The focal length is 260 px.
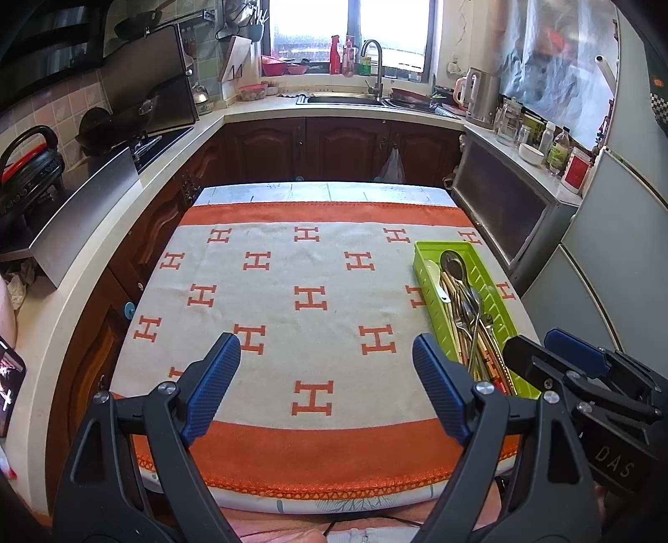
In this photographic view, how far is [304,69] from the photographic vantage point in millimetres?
1200

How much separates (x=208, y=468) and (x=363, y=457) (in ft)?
0.58

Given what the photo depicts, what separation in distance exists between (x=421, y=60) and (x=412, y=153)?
854 mm

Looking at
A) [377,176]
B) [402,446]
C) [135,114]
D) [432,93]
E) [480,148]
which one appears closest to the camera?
[402,446]

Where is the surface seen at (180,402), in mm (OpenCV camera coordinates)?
(-49, 46, 65)

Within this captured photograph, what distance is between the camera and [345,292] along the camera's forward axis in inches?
15.30

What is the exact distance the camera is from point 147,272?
1.614 feet

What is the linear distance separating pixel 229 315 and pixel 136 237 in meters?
0.31

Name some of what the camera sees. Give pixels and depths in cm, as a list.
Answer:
- worktop [267,301]: 37.2 cm
- green tray [422,255]: 38.6 cm

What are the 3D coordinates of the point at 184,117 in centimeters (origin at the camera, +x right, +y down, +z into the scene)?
(-56.3, -57.2, 77.9)

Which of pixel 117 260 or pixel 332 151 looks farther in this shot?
pixel 332 151

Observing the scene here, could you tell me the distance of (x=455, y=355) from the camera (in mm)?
272

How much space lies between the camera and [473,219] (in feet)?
3.07

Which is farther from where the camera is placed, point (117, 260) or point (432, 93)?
point (432, 93)

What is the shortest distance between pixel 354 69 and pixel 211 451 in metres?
1.72

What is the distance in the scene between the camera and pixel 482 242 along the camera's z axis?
489mm

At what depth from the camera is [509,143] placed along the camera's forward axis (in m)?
0.78

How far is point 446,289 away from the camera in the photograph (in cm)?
38.0
